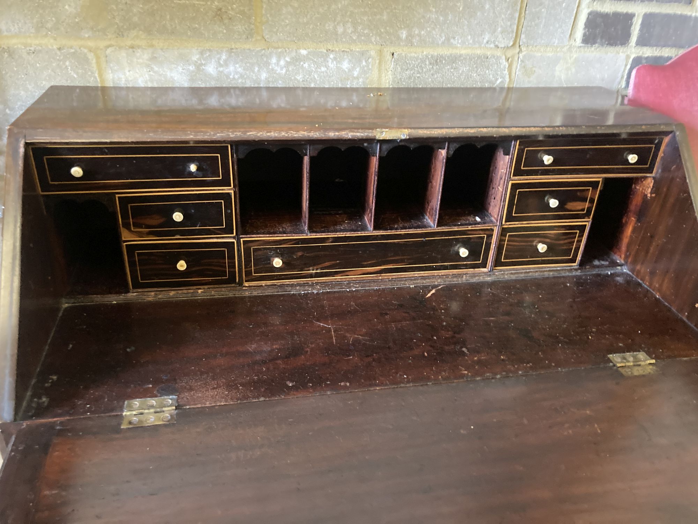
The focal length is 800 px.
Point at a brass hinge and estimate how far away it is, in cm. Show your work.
Position in the image: (149, 411)
Edges: (123, 415), (176, 407)
Size in the image = √((176 - 123)² + (415 - 407)²) = 54 px
Real size ≈ 6.5 cm
Distance = focal length × real size / size in the image = 800 × 6.5 / 54 = 96.3 cm
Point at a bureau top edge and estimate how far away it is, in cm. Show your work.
Position in the image: (320, 110)
Edges: (12, 125), (662, 115)
Size in the image = √((662 - 12)² + (125 - 115)²) = 650 px
Real size ≈ 95.2 cm
Distance = focal length × real size / size in the image = 800 × 95.2 / 650 = 117.2 cm
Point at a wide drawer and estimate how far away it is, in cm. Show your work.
Position in the image: (363, 254)
Edges: (244, 260), (489, 248)
Size in the image = √((489 - 244)² + (260 - 248)²) = 245 px
Real size ≈ 36.6 cm
Distance = focal length × real size / size in the image = 800 × 36.6 / 245 = 119.5 cm
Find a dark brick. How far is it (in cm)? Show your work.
Position in the image: (608, 28)
Edges: (583, 33), (631, 24)
Size in the image = √((631 - 583)² + (33 - 24)²) = 49 px
Real size ≈ 8.5 cm
Distance = focal length × real size / size in the image = 800 × 8.5 / 49 = 138.8 cm
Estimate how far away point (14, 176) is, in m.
1.002
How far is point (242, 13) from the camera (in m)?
1.249
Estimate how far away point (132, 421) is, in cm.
96.3
